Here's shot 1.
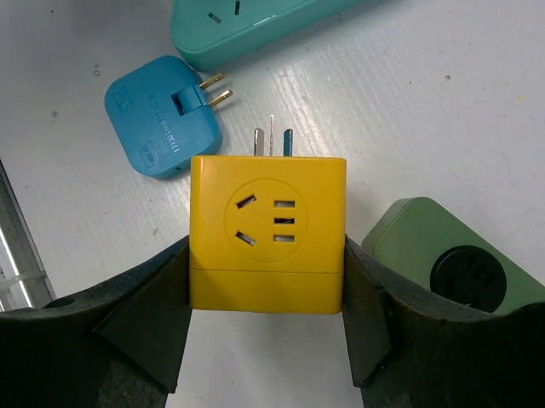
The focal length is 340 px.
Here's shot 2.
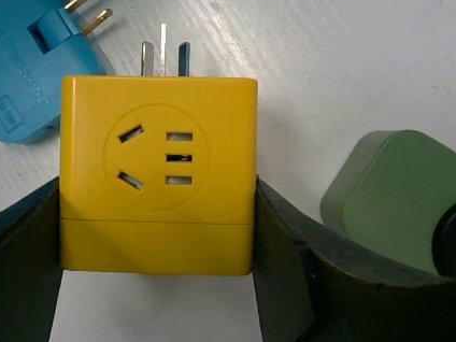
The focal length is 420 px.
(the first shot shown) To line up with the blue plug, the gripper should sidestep left.
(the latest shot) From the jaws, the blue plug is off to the left as seen in the photo.
